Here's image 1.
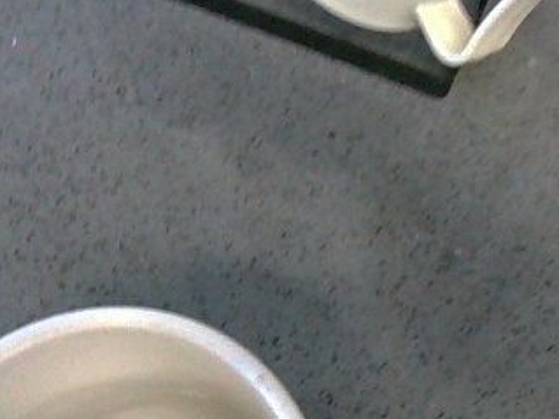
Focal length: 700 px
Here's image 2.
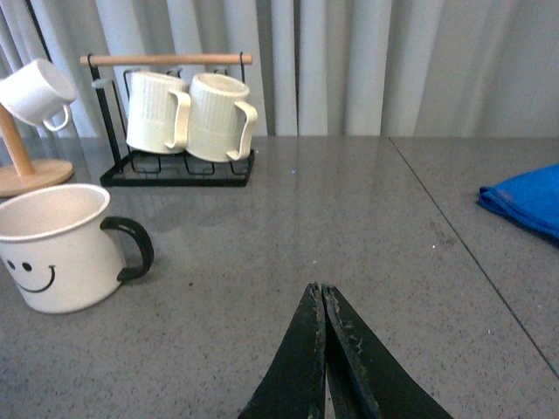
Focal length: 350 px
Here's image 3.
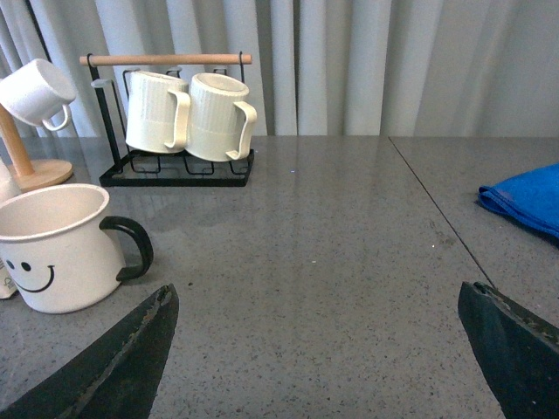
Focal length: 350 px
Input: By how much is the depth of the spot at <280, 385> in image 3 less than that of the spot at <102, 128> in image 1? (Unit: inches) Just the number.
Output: 2.2
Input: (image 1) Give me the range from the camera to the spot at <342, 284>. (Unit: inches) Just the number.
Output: 10.6
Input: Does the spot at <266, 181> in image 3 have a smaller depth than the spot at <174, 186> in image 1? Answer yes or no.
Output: no
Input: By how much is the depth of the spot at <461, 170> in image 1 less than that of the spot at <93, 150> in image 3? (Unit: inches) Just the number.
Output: 15.6
